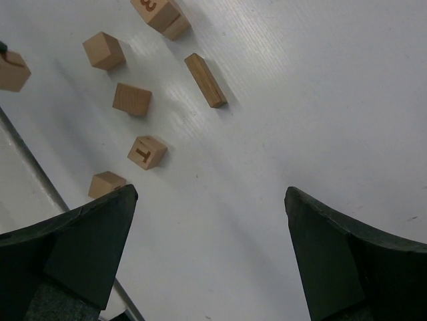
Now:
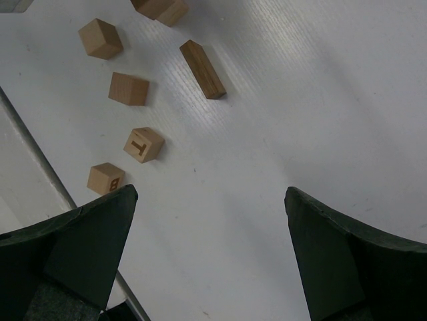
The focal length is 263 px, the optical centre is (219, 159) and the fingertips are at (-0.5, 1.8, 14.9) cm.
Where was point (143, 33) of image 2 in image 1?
[146, 46]
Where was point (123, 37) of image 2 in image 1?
[125, 50]
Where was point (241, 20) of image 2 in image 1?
[240, 35]
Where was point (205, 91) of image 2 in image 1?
[209, 100]
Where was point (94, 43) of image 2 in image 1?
[99, 54]
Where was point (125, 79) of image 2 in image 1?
[130, 89]
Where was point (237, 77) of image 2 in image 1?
[237, 87]
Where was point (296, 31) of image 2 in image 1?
[291, 46]
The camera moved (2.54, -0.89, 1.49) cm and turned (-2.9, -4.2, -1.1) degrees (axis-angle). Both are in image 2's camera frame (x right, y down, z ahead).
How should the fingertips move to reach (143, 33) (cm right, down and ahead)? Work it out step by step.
Match in image 1: (146, 46)
Lens distortion: small
Corrected for the turn = (146, 46) rotated by (2.9, 4.2, 1.1) degrees = (167, 31)
Disparity in x = 167 - 143 = 24 px
Pixels from centre = 167 - 219 = -52 px
Depth = (focal length * move right - pixels from centre * move ahead) / disparity = (263 * 2.54 - (-52) * 1.49) / 24 = (668.02 - (-77.48)) / 24 = 745.5 / 24 = 31.1 cm
Right of the camera = (x - centre x) * depth / focal length = (143 - 219) * 31.1 / 263 = -9.0 cm
Down from the camera = (y - centre y) * depth / focal length = (33 - 159) * 31.1 / 263 = -14.9 cm
From the fingertips = (right, down, depth) - fingertips = (-9.0, -14.9, 31.1) - (-0.5, 1.8, 14.9) = (-8.5, -16.7, 16.2) cm
If I closed now, would that point be between the fingertips? no
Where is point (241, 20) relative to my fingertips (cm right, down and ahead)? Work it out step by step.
Match in image 1: (240, 35)
Lens distortion: small
Corrected for the turn = (240, 35) rotated by (2.9, 4.2, 1.1) degrees = (263, 18)
Disparity in x = 263 - 241 = 22 px
Pixels from centre = 263 - 219 = 44 px
Depth = (focal length * move right - pixels from centre * move ahead) / disparity = (263 * 2.54 - 44 * 1.49) / 22 = (668.02 - 65.56) / 22 = 602.46 / 22 = 27.4 cm
Right of the camera = (x - centre x) * depth / focal length = (241 - 219) * 27.4 / 263 = 2.3 cm
Down from the camera = (y - centre y) * depth / focal length = (20 - 159) * 27.4 / 263 = -14.5 cm
From the fingertips = (right, down, depth) - fingertips = (2.3, -14.5, 27.4) - (-0.5, 1.8, 14.9) = (2.8, -16.3, 12.5) cm
If I closed now, would that point be between the fingertips? no
